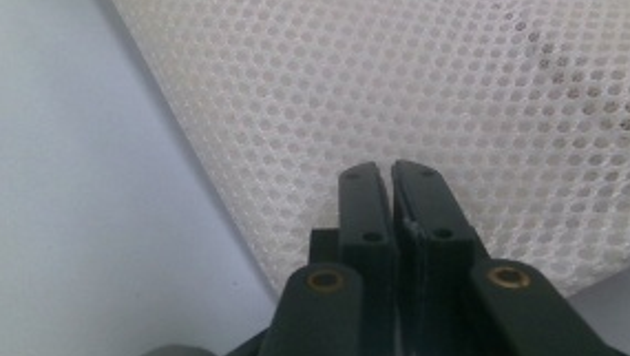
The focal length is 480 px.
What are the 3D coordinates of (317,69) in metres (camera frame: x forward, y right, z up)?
(0.131, 0.001, 0.029)

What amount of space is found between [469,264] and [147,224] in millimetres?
88

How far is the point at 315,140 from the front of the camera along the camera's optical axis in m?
0.120

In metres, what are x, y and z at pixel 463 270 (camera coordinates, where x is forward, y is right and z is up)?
(0.074, 0.023, -0.015)

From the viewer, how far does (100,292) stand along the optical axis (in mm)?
121

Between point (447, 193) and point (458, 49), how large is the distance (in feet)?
0.232

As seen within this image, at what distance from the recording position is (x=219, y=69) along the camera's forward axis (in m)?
0.132

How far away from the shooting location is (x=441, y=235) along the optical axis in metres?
0.077

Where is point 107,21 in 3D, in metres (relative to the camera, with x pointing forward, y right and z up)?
(0.167, -0.070, 0.053)

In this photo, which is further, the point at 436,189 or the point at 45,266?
the point at 45,266

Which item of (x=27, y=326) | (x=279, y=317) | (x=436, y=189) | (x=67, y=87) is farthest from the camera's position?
(x=67, y=87)

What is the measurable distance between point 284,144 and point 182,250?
3.9 centimetres

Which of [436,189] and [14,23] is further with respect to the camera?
[14,23]

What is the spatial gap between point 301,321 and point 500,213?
0.070 metres

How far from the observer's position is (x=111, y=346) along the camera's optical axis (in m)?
0.115

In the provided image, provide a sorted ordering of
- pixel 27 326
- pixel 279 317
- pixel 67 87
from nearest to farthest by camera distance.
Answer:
pixel 279 317 < pixel 27 326 < pixel 67 87

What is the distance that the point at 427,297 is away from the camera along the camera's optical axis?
7.6 cm

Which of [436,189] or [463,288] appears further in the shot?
[436,189]

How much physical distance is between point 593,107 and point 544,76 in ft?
0.055

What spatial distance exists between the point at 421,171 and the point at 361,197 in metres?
0.018

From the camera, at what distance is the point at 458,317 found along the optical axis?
7.5cm

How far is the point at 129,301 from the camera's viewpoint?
0.392ft

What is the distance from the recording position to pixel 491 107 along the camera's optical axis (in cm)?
12.9
